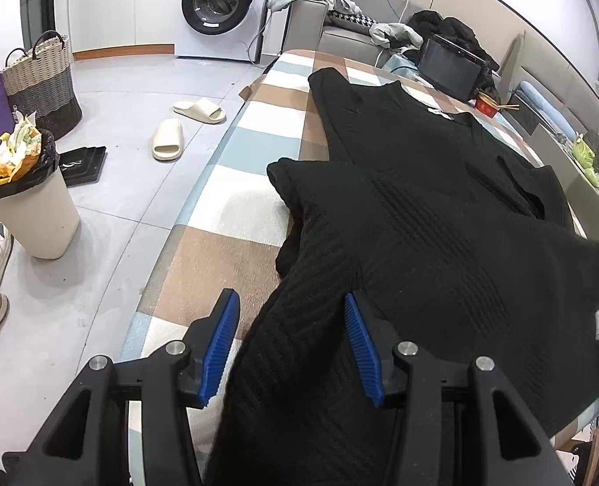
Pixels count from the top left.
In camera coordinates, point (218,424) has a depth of one hundred seventeen millimetres.
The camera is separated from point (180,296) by one hundred fifty-seven millimetres.
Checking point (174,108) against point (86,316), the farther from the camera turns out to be point (174,108).
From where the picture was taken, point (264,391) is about one hundred eight millimetres away.
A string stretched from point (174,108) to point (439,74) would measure one thousand two hundred forty millimetres.
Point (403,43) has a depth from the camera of one thousand two hundred thirty-four millimetres.
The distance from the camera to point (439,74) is eight hundred fifty-four millimetres.
